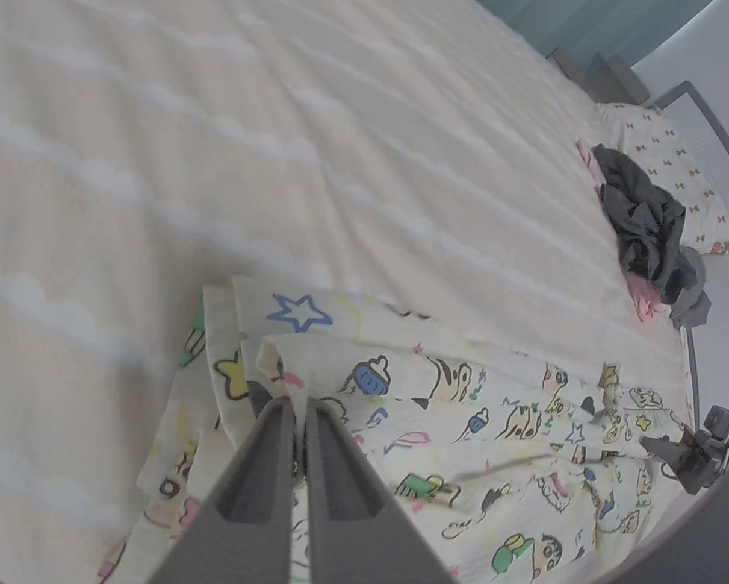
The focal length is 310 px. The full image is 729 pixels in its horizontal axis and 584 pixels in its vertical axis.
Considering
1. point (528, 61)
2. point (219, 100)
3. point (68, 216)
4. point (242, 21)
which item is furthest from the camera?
point (528, 61)

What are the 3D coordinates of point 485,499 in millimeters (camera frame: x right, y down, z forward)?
(83, 136, 188)

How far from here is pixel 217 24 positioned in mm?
185

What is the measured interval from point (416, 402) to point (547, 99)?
810 millimetres

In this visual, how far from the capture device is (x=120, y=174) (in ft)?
0.428

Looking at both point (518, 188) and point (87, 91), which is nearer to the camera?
point (87, 91)

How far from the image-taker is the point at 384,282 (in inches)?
8.19

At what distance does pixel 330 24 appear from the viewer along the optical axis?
273 millimetres

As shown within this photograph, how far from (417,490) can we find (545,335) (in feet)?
0.676

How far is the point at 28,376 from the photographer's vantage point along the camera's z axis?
9.0cm

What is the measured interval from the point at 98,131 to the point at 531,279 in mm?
393

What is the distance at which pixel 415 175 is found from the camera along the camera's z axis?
0.260 metres

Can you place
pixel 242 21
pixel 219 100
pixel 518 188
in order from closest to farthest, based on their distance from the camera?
pixel 219 100 → pixel 242 21 → pixel 518 188

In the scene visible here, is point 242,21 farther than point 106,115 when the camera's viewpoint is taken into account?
Yes

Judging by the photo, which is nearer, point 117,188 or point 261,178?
point 117,188

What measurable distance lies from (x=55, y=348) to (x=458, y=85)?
19.54 inches

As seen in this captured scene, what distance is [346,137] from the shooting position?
22.7cm

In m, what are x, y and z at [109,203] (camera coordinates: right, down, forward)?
(-0.134, -0.043, 0.125)

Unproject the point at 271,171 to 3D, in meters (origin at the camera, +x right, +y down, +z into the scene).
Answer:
(-0.058, -0.076, 0.182)

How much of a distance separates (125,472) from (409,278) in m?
0.200

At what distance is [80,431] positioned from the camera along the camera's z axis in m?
0.100

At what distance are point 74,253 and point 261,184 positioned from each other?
0.115 meters

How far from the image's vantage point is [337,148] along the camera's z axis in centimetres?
21.8
